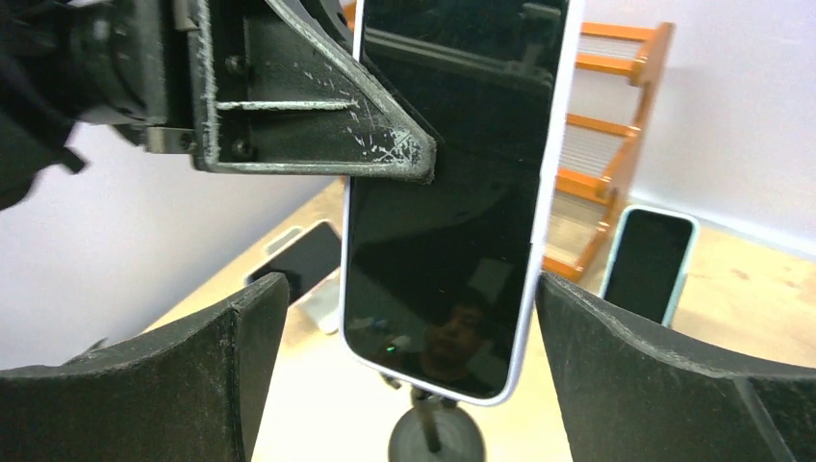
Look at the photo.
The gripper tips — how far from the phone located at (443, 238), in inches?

The gap is 0.7 in.

